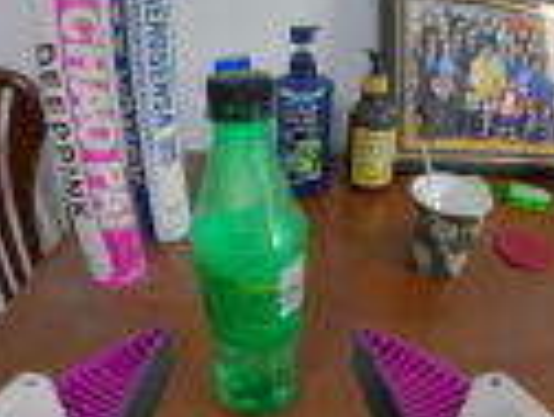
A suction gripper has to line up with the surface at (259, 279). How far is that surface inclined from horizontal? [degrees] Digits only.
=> 84
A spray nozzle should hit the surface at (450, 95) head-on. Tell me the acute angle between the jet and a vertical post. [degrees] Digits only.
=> 79
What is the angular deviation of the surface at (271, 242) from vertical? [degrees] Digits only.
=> 26
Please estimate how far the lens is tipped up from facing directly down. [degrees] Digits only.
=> 59
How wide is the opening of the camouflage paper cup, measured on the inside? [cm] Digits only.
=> 8
